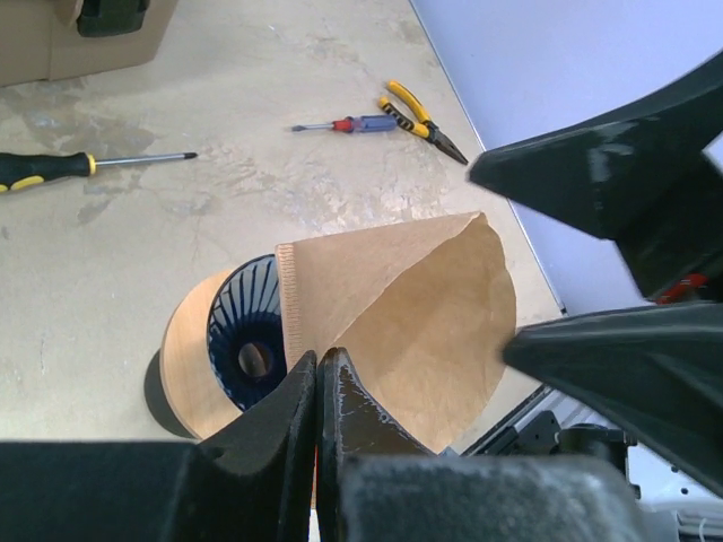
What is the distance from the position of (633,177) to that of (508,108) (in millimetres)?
631

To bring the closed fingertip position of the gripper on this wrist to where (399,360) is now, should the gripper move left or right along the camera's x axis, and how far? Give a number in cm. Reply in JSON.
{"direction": "right", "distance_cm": 2.4}

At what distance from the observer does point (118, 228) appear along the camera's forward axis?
0.421 metres

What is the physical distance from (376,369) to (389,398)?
1.1 cm

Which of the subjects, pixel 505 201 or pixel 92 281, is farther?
pixel 505 201

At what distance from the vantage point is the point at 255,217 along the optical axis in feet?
1.643

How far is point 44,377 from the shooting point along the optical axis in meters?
0.357

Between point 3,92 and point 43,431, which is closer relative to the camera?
point 43,431

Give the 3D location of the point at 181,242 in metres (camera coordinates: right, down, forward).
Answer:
(-0.168, -0.027, 0.448)

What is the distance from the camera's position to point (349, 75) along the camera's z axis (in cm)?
64.7

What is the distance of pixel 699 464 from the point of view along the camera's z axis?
5.41 inches

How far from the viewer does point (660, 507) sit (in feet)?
1.442

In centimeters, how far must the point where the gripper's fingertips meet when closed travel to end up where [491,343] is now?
6.7

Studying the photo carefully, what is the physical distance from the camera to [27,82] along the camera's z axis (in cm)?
41.6

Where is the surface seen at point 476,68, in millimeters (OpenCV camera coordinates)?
(187, -331, 795)

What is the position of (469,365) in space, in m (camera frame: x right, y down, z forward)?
(0.040, 0.035, 0.182)

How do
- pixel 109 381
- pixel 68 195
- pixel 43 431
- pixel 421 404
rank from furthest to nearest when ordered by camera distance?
pixel 68 195 → pixel 109 381 → pixel 43 431 → pixel 421 404

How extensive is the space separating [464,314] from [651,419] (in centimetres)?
6.7

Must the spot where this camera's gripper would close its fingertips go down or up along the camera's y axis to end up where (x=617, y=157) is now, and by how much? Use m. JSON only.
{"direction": "up", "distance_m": 0.069}

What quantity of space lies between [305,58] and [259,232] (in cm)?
25.8

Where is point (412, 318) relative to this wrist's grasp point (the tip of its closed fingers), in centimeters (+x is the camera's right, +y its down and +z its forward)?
(3.0, -0.8, 3.3)

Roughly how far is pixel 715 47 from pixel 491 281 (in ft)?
1.925

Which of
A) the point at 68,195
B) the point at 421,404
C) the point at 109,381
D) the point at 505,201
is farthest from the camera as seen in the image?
the point at 505,201

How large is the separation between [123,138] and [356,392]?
43.7 centimetres

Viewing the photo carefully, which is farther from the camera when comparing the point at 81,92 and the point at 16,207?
the point at 81,92

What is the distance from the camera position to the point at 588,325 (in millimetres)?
126

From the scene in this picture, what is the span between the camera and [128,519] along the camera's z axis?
0.030m
